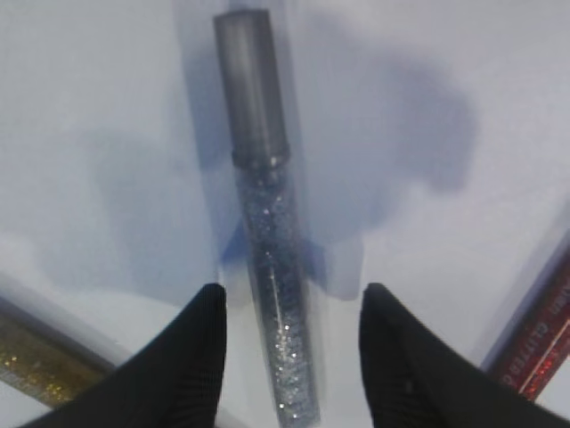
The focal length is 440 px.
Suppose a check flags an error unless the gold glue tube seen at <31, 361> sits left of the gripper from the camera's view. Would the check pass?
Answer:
yes
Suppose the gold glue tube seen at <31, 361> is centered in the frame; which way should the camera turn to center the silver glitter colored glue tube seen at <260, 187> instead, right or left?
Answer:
right
